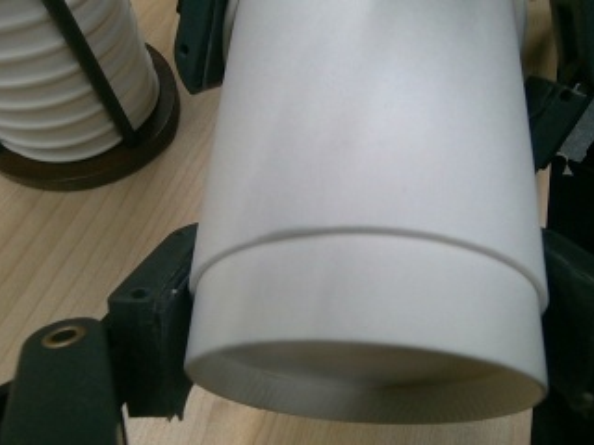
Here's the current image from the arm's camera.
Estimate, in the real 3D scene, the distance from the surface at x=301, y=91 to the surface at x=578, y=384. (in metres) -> 0.070 m
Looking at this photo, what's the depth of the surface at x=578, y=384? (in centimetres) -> 6.7 cm
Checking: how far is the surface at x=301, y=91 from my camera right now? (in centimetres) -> 6.7 cm
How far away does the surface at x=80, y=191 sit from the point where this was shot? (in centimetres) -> 21.2 cm
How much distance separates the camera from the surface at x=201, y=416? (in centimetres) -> 17.1 cm
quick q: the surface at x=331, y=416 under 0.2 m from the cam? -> Yes
